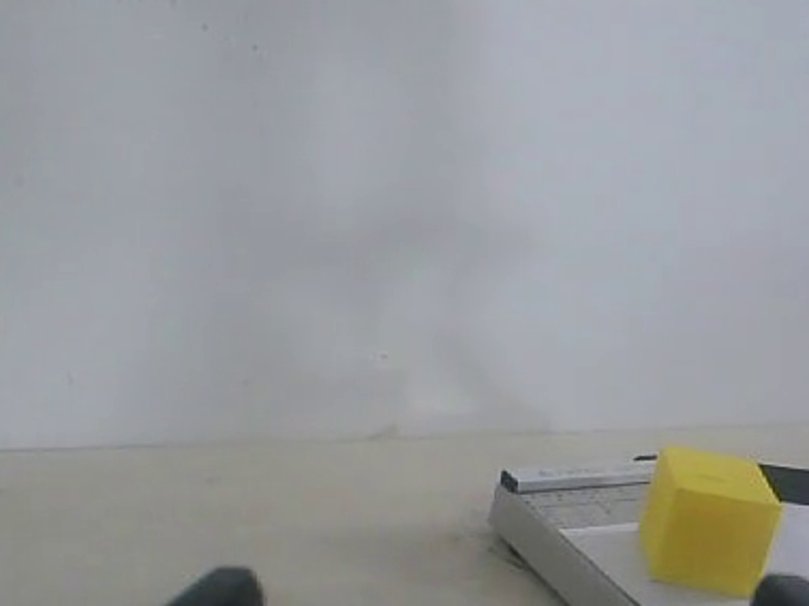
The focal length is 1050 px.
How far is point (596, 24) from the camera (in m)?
0.724
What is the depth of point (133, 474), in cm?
66.7
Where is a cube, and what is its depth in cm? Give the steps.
Position in the image: (711, 514)
Edge pixels: (696, 587), (724, 455)
Size in the image = sqrt((724 - 696)**2 + (587 - 455)**2) = 135 px
Real size ~ 8.0 cm
Distance from the camera = focal length * real size / size in the image = 1050 * 8.0 / 135 = 62.2 cm
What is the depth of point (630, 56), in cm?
74.7
